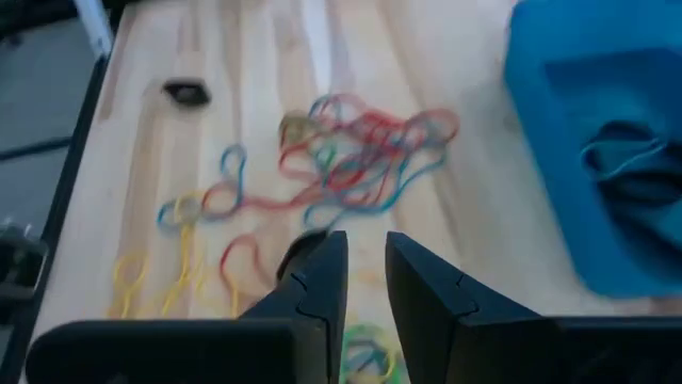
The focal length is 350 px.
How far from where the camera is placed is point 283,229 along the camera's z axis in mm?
304

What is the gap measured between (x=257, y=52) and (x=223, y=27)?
8.3cm

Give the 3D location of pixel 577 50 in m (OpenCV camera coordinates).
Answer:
(0.236, -0.138, 0.341)

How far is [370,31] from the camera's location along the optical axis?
0.41 m

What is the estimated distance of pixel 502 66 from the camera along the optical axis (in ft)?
1.17

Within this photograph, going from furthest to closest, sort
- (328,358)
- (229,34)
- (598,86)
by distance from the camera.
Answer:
(229,34) → (598,86) → (328,358)

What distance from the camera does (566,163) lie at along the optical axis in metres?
0.24

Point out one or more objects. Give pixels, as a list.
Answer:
- rubber bands (352, 149)

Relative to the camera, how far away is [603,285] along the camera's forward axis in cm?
22.2

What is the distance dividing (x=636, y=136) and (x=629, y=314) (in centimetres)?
15.4

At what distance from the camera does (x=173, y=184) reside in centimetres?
34.7

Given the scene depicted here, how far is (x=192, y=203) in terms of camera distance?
331mm

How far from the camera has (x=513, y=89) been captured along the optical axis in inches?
12.85

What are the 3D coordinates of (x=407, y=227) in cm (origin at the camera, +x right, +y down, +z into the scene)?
(5.6, 3.1, 28.7)

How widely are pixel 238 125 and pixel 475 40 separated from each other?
0.28 meters

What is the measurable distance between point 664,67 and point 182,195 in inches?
18.68

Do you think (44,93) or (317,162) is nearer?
(317,162)

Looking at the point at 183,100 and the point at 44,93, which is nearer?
the point at 183,100
